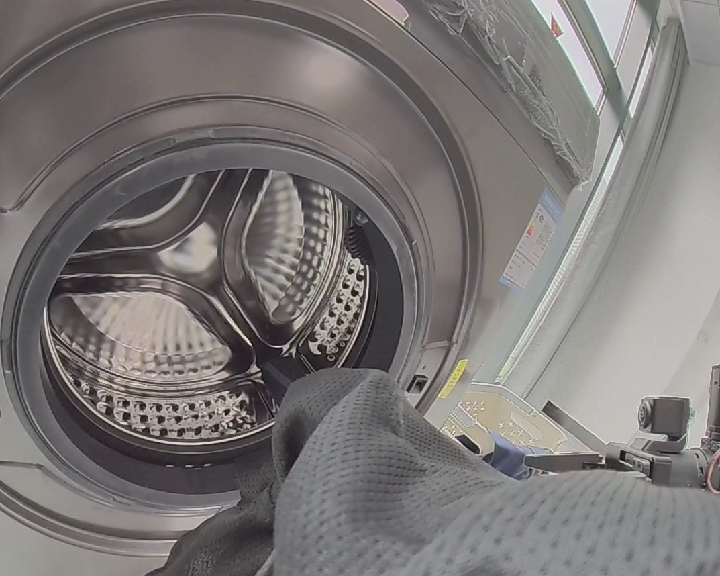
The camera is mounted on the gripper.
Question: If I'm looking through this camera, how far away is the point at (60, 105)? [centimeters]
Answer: 12.7

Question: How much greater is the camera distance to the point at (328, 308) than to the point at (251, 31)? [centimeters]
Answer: 44.9

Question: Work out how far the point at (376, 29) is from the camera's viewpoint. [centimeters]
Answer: 19.0

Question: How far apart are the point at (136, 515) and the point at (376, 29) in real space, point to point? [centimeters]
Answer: 41.5

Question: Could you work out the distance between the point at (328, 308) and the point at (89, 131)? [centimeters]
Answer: 49.1

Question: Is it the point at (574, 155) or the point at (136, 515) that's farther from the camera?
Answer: point at (574, 155)

